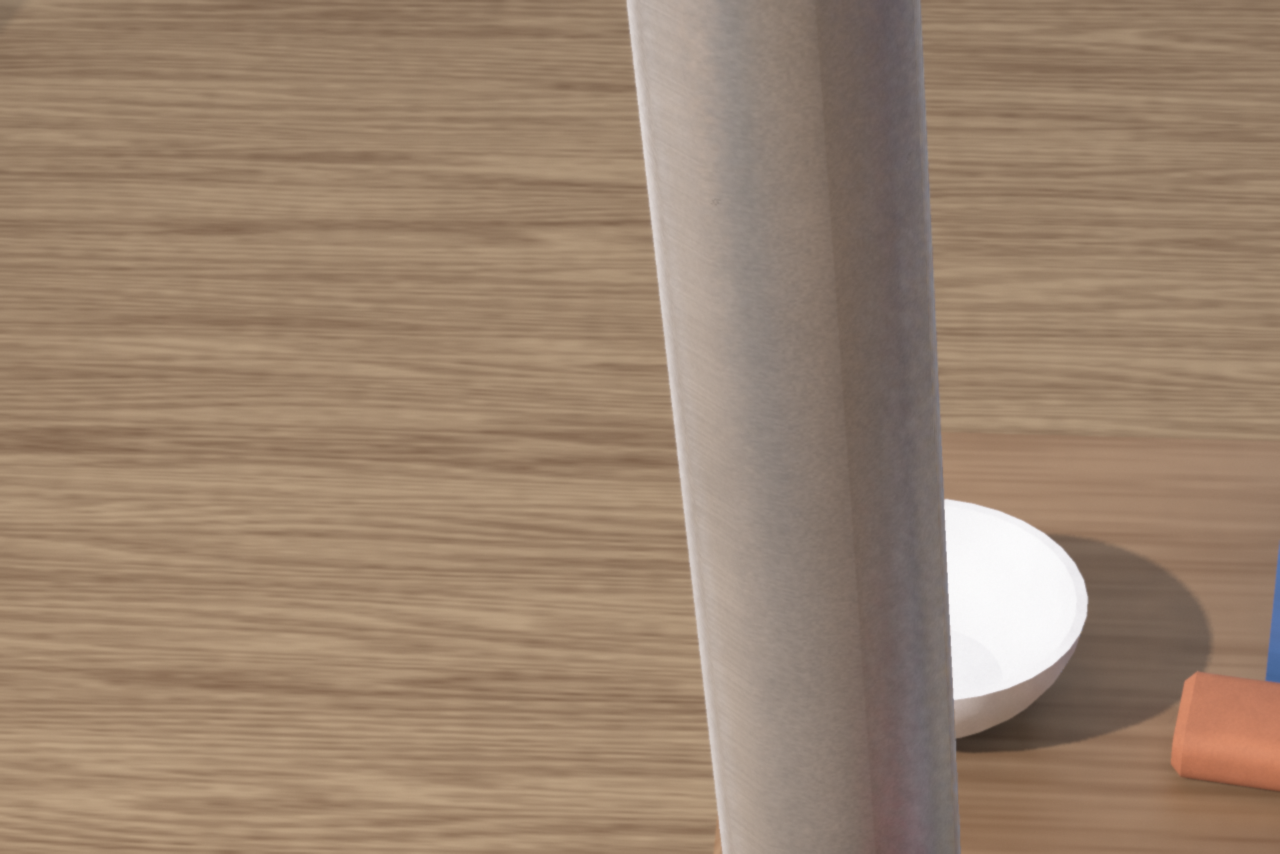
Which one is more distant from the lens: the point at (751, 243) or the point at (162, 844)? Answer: point at (162, 844)
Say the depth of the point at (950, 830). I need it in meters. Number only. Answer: 0.6
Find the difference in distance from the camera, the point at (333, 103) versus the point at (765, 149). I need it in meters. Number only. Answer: 2.1
